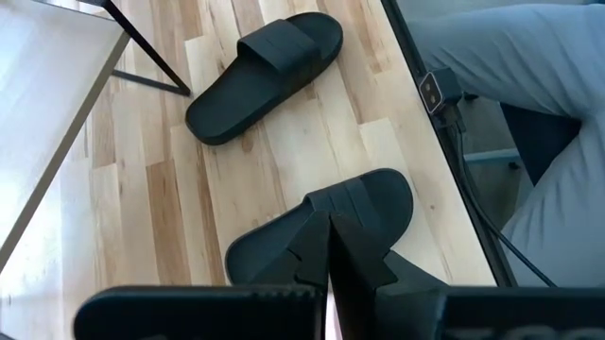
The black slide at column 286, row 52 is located 34.1 cm from the end effector's fingertips.
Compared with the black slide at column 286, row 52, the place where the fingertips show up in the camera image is lower.
